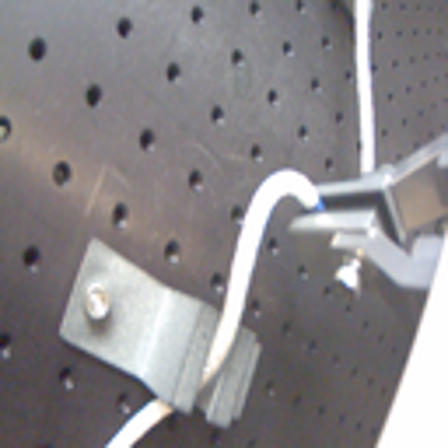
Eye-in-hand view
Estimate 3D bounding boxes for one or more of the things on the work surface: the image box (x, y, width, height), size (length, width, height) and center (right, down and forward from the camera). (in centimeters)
- metal bracket: [60, 242, 202, 185]; [8.6, 2.9, 2.8]; [-1.4, 3.6, 13.3] cm

